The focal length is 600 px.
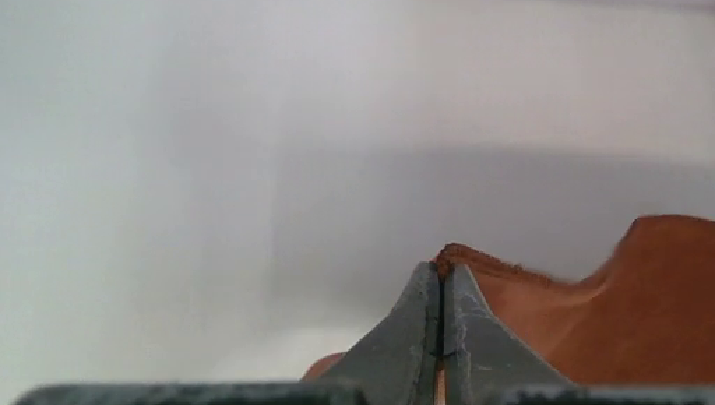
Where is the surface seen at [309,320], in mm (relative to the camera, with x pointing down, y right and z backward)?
(92, -36, -479)

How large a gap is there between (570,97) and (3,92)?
510 mm

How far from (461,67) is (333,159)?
17.0 centimetres

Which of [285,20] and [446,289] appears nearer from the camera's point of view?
[446,289]

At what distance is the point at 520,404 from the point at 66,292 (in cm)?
49.5

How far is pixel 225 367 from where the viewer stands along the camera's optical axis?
1.506 ft

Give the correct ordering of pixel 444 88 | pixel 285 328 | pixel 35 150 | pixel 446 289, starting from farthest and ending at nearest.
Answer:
1. pixel 444 88
2. pixel 35 150
3. pixel 285 328
4. pixel 446 289

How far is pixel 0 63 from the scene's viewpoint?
548 millimetres

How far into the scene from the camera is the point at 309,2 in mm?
612

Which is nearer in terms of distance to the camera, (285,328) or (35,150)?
(285,328)

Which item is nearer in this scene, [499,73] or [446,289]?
[446,289]

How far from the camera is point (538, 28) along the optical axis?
2.073 feet

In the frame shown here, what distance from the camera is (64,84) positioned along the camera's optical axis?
1.789 feet

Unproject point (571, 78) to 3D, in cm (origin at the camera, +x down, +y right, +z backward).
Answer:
(-13.1, 22.7, -60.9)

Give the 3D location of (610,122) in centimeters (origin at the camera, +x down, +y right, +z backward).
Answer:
(-8.3, 26.2, -59.0)

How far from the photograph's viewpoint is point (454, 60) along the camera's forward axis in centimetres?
60.1

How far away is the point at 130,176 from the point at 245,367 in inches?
7.19

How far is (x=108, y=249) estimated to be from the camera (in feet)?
1.606

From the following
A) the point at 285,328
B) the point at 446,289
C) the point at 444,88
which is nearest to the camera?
the point at 446,289

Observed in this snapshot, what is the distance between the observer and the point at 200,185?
0.518 metres

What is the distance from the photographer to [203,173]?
0.523 metres

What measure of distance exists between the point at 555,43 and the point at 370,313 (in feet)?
1.177

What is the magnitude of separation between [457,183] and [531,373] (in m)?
0.471
